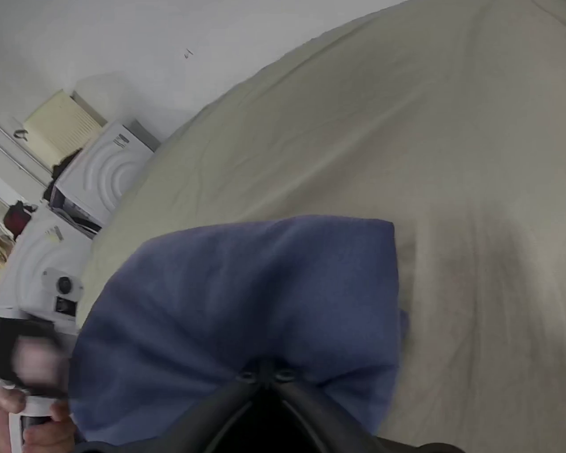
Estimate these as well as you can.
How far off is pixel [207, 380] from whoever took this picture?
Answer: 4.1 inches
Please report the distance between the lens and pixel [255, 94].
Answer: 21.2 inches
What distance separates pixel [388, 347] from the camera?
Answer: 3.5 inches
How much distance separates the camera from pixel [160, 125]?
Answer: 53.7 inches
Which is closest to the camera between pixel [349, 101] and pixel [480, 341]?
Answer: pixel [480, 341]
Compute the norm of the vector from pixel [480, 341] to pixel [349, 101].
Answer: 9.6 inches
